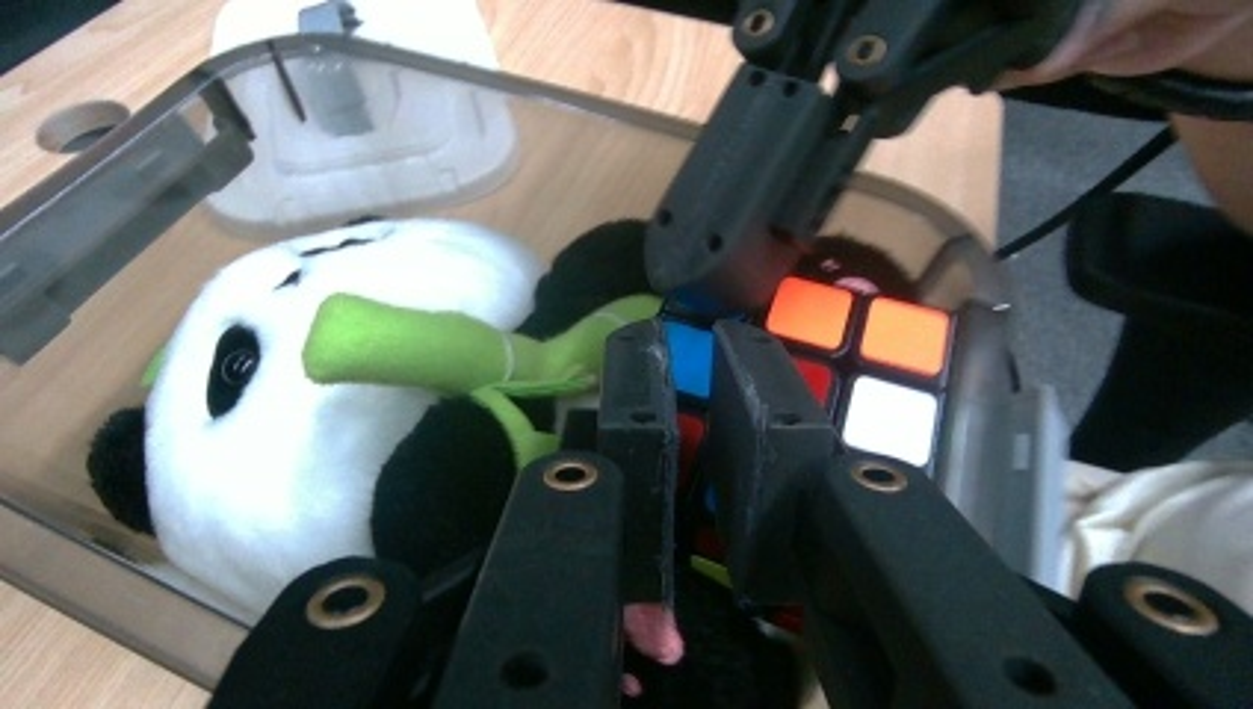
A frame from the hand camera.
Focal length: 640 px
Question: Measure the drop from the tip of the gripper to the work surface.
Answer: around 14.6cm

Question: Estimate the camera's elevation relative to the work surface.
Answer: around 24.2cm

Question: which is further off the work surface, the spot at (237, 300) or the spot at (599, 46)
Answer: the spot at (237, 300)

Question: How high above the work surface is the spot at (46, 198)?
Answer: around 12.5cm

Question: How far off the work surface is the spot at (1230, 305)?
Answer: around 0.0cm

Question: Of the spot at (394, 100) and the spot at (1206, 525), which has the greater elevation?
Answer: the spot at (394, 100)

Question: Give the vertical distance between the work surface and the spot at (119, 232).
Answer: around 11.0cm

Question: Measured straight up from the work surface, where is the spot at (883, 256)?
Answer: around 12.0cm

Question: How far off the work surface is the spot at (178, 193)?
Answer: around 10.9cm

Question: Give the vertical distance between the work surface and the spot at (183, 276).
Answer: around 8.9cm

